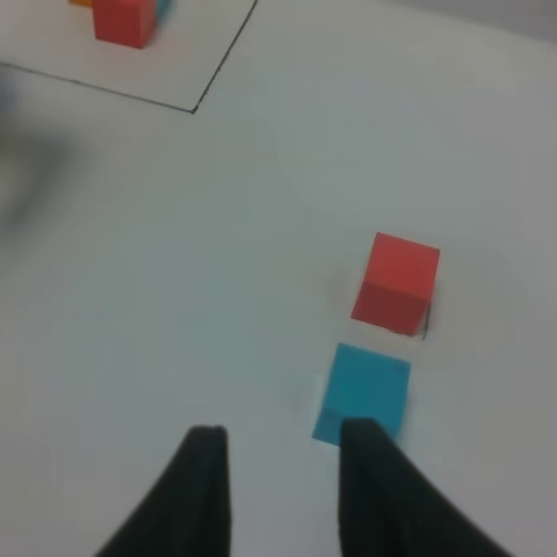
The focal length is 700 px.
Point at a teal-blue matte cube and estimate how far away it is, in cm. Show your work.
Location: (364, 396)
Edge pixels: (325, 390), (403, 411)
Apparent size = √((403 − 325)² + (411 − 390)²) = 81 px
Physical size ≈ 4.1 cm
Distance = focal length × physical size ÷ apparent size = 700 × 4.1 ÷ 81 = 35.4 cm
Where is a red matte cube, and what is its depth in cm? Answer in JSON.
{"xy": [397, 284], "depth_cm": 40.7}
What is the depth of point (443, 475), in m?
0.372
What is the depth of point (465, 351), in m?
0.424
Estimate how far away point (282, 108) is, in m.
0.558
